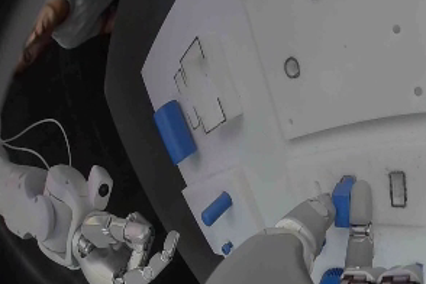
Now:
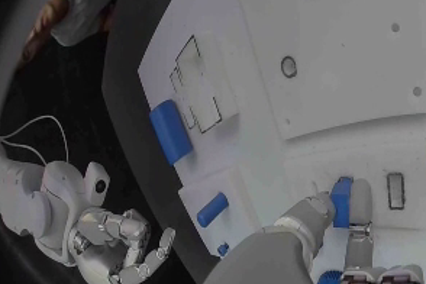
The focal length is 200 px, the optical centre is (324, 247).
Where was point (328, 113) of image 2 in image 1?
[330, 113]
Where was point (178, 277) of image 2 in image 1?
[182, 277]
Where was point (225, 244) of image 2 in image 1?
[229, 242]
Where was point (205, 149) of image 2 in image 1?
[208, 150]
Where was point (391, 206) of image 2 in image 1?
[393, 204]
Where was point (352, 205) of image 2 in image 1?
[353, 206]
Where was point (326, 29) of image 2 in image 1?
[329, 31]
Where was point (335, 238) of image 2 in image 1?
[337, 237]
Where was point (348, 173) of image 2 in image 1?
[351, 172]
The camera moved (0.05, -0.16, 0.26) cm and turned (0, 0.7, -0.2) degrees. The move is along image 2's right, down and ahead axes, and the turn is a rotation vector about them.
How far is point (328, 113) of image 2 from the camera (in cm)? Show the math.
Match in image 1: (330, 113)
Lens distortion: too large to triangulate
Depth ≈ 11.7 cm
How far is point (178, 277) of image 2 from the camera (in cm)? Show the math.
Match in image 1: (182, 277)
Lens distortion: too large to triangulate
Depth ≈ 95.2 cm
